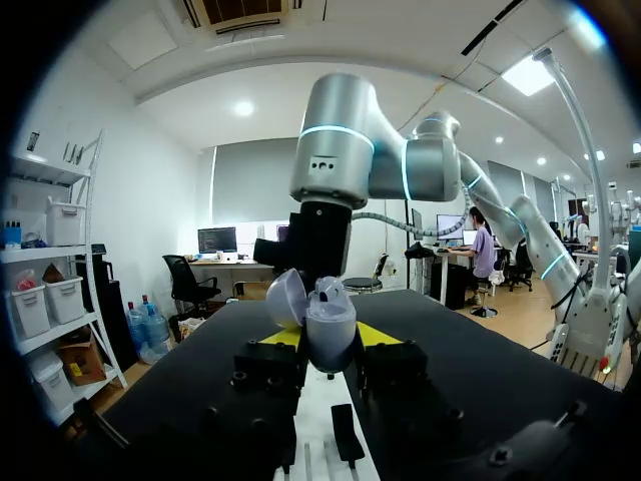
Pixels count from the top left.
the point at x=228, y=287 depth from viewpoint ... 2.45 metres
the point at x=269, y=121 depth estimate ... 2.27 metres
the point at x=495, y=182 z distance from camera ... 2.90 metres
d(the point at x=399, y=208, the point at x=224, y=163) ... 2.61 metres
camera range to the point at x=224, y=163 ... 2.69 metres
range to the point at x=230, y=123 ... 2.13 metres
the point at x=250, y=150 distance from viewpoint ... 2.71 metres
